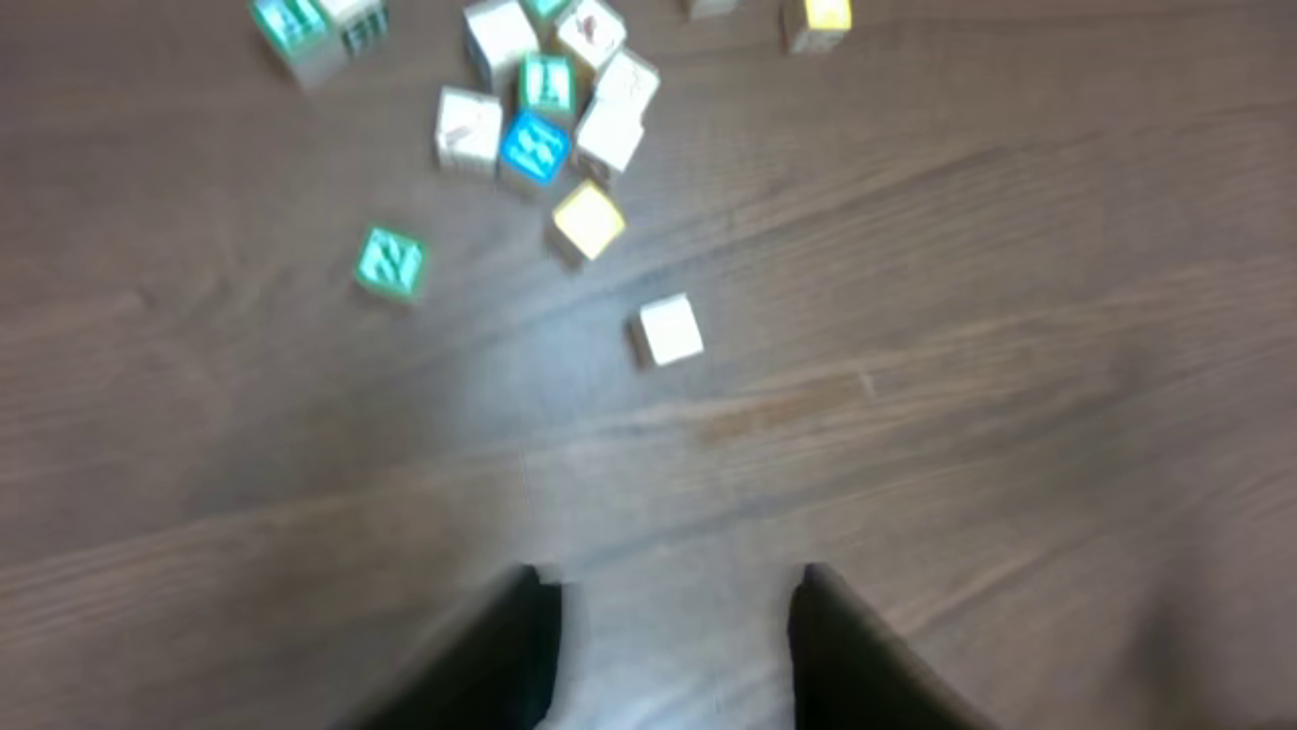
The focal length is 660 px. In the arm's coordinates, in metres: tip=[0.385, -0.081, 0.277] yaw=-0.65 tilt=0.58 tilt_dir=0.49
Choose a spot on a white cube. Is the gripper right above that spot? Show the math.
White cube: pixel (611, 132)
Spot straight below the gripper: (515, 457)
Offset right in the image ~ 0.046 m
Offset up in the image ~ 0.181 m
Image right, in the arm's axes = (cos(yaw), sin(yaw)) = (cos(-0.65), sin(-0.65)) = (0.796, -0.605)
Image up, in the arm's axes = (-sin(yaw), cos(yaw)) = (0.605, 0.796)
Move = offset right * image right + offset up * image up = 0.046 * (0.796, -0.605) + 0.181 * (0.605, 0.796) = (0.146, 0.116) m
Goal = tip + move = (0.385, -0.081) + (0.146, 0.116) = (0.531, 0.035) m
Distance to move = sqrt(0.146**2 + 0.116**2) = 0.186 m
Lined up (within 0.02 m)? 0.186 >= 0.02, so no
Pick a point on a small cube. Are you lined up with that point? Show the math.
Small cube: pixel (663, 327)
Spot straight below the gripper: (515, 457)
Offset right in the image ~ 0.078 m
Offset up in the image ~ 0.073 m
Image right, in the arm's axes = (cos(yaw), sin(yaw)) = (cos(-0.65), sin(-0.65)) = (0.796, -0.605)
Image up, in the arm's axes = (-sin(yaw), cos(yaw)) = (0.605, 0.796)
Move = offset right * image right + offset up * image up = 0.078 * (0.796, -0.605) + 0.073 * (0.605, 0.796) = (0.106, 0.011) m
Goal = tip + move = (0.385, -0.081) + (0.106, 0.011) = (0.491, -0.070) m
Distance to move = sqrt(0.106**2 + 0.011**2) = 0.107 m
Lined up (within 0.02 m)? 0.107 >= 0.02, so no
